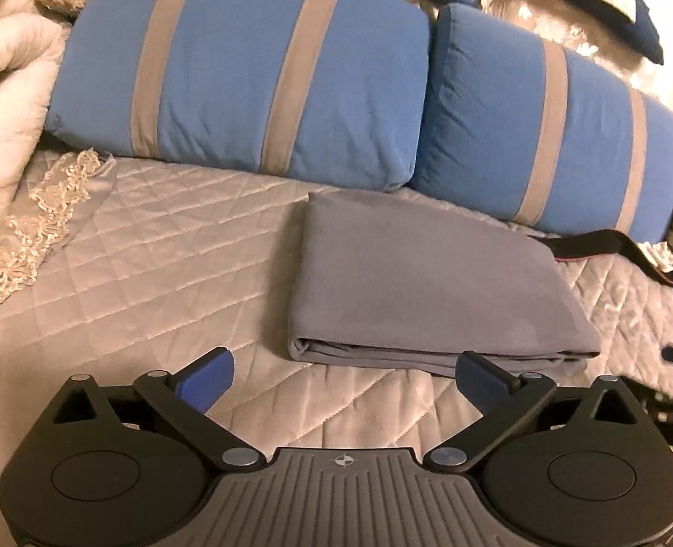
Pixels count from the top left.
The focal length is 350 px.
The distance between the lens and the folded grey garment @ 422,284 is 11.6 in.
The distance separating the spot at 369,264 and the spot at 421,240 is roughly 2.9 in.
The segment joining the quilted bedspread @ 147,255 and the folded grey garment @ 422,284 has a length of 10.5 in.
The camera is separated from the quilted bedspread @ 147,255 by 12.7 in.
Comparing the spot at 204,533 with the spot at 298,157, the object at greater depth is the spot at 298,157.
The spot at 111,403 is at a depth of 3.0 in.
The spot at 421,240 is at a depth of 13.4 in.
